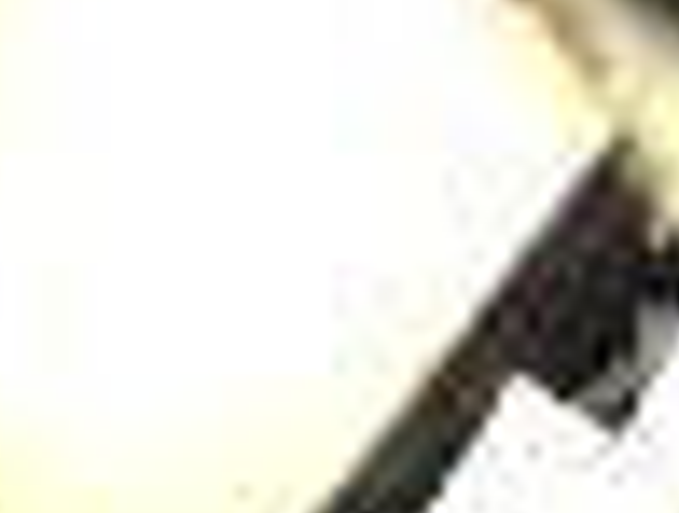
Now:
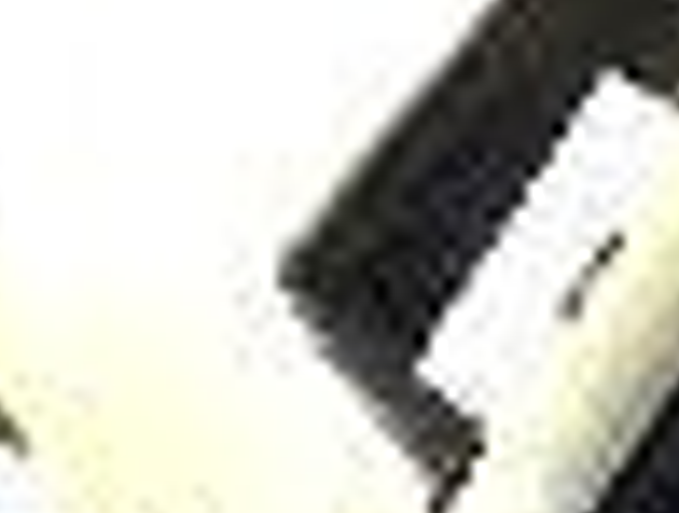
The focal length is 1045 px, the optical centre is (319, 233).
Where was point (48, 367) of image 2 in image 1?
out of view
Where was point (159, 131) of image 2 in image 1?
[154, 390]
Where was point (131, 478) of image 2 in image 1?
out of view
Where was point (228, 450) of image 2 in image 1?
out of view
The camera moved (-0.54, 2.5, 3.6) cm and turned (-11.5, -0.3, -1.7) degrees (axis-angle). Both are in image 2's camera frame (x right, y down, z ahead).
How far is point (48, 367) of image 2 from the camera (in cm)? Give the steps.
In image 1: out of view, so can't triangulate
Estimated depth ≈ 60.2 cm
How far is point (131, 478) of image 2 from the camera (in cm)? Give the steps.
In image 1: out of view, so can't triangulate
Estimated depth ≈ 56.0 cm
